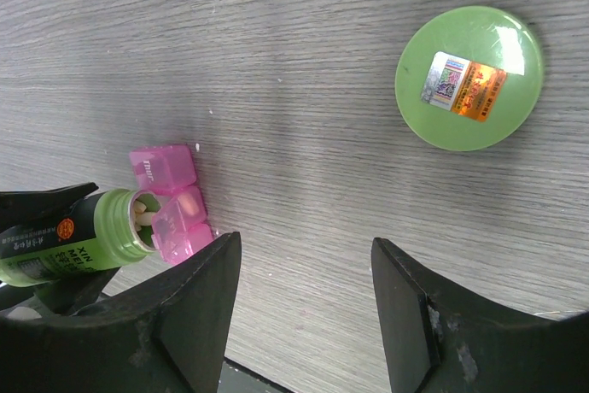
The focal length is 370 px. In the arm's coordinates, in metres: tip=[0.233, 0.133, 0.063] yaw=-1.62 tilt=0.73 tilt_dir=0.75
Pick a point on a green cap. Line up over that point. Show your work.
Green cap: pixel (469, 70)
Where the gripper would land: (359, 201)
Gap right in the image ≈ 0.047 m
Gap up in the image ≈ 0.066 m
Image right, in the arm's axes = (cos(yaw), sin(yaw)) = (cos(-1.62), sin(-1.62)) = (-0.049, -0.999)
Image up, in the arm's axes = (-sin(yaw), cos(yaw)) = (0.999, -0.049)
Move = gap right × image right + gap up × image up = 0.047 × (-0.049, -0.999) + 0.066 × (0.999, -0.049) = (0.064, -0.050) m
Target = tip + move = (0.233, 0.133) + (0.064, -0.050) = (0.297, 0.083) m
Distance to move = √(0.064² + (-0.050)²) = 0.081 m
Lined up before the move (within 0.02 m)? 0.081 ≥ 0.02, so no
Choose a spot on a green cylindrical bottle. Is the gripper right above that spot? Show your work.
Green cylindrical bottle: pixel (83, 241)
Where the gripper would land: (359, 201)
Gap right in the image ≈ -0.143 m
Gap up in the image ≈ -0.032 m
Image right, in the arm's axes = (cos(yaw), sin(yaw)) = (cos(-1.62), sin(-1.62)) = (-0.049, -0.999)
Image up, in the arm's axes = (-sin(yaw), cos(yaw)) = (0.999, -0.049)
Move = gap right × image right + gap up × image up = -0.143 × (-0.049, -0.999) + (-0.032) × (0.999, -0.049) = (-0.025, 0.144) m
Target = tip + move = (0.233, 0.133) + (-0.025, 0.144) = (0.208, 0.277) m
Distance to move = √((-0.025)² + 0.144²) = 0.146 m
Lined up (within 0.02 m)? 0.146 ≥ 0.02, so no
